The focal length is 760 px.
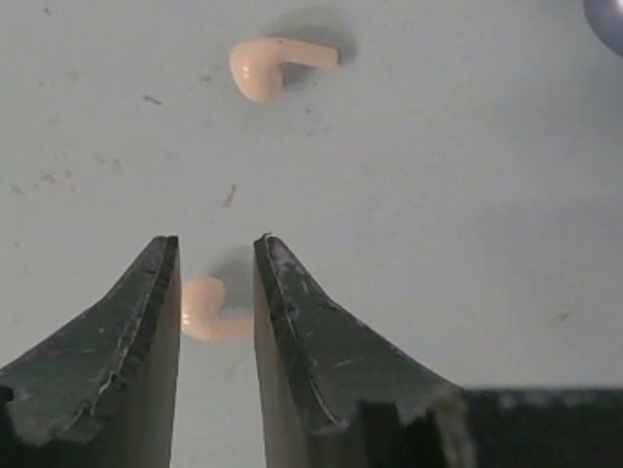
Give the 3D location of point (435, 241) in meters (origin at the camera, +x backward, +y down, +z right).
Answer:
(-0.236, 0.002, 0.036)

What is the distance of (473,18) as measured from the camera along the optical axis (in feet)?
0.740

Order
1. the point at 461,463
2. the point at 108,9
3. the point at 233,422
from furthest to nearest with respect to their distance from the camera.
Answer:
1. the point at 233,422
2. the point at 108,9
3. the point at 461,463

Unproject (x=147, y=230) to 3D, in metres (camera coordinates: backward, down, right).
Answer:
(-0.230, -0.001, -0.051)

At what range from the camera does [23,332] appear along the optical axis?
0.764 ft

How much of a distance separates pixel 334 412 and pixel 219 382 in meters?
0.175

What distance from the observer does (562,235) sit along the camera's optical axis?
0.238 metres

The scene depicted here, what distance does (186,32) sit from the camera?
221 mm

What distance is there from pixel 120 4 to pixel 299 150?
0.228 ft

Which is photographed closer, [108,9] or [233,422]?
[108,9]

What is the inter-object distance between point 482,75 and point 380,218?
0.170ft

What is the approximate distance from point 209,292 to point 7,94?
8.7 cm

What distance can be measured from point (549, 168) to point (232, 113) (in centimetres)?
9.6

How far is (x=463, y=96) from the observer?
0.752ft

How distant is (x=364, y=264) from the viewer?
23.6 centimetres

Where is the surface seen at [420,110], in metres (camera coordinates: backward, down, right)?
(-0.229, -0.037, 0.032)

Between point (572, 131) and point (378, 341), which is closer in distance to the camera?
point (378, 341)

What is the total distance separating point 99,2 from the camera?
0.217 meters

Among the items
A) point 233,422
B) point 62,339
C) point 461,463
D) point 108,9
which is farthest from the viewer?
point 233,422

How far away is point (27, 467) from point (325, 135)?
0.192m

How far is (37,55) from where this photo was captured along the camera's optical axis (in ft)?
0.718

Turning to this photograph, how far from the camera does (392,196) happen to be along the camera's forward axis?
0.764 feet
